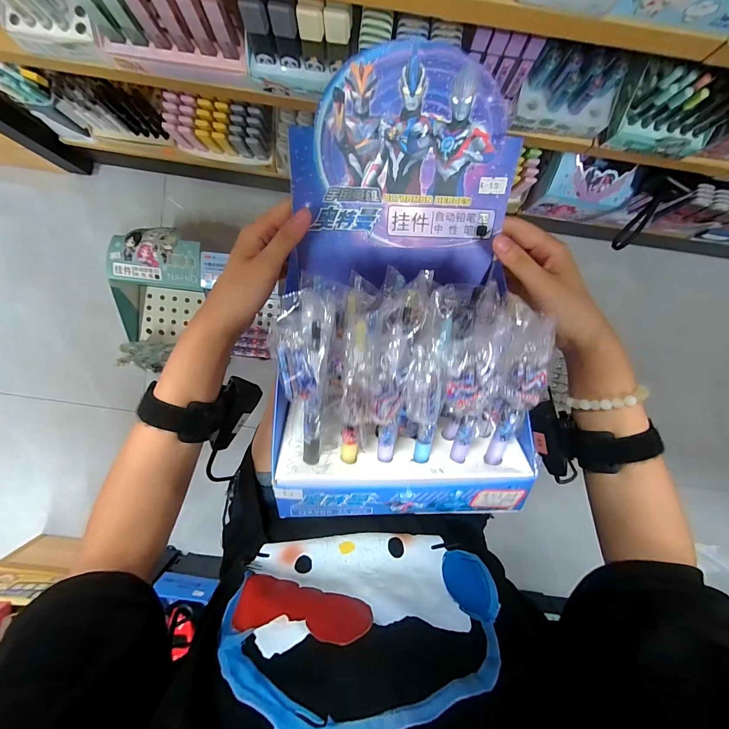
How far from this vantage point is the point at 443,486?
0.24 metres

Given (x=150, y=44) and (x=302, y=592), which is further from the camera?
(x=150, y=44)

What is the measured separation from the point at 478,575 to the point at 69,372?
0.96 m

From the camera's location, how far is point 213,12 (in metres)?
0.38

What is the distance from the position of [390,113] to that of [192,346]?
237mm

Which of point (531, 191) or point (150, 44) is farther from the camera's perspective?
point (531, 191)

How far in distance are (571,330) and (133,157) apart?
2.849 feet

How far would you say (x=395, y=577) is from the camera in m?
0.28

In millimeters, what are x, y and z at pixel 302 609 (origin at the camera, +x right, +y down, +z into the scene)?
(-41, 162, 229)

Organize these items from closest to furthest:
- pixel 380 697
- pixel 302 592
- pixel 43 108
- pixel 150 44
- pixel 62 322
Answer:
pixel 380 697 < pixel 302 592 < pixel 150 44 < pixel 43 108 < pixel 62 322

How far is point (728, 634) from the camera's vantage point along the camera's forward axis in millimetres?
222

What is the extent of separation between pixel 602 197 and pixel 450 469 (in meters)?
0.64

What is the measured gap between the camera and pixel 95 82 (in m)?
0.54

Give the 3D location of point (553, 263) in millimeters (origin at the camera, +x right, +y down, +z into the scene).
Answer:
(158, -84, 291)

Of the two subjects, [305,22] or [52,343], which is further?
[52,343]

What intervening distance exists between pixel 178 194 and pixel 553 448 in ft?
2.88

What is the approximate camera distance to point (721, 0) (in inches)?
11.29

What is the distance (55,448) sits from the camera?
84.7 cm

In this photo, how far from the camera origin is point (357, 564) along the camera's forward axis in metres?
0.29

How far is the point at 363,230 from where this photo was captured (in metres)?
0.30

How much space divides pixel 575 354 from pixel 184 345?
32.5 centimetres

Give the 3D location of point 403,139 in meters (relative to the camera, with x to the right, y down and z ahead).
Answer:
(0.031, -0.177, 0.275)

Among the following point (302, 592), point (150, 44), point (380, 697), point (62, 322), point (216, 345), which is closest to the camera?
point (380, 697)
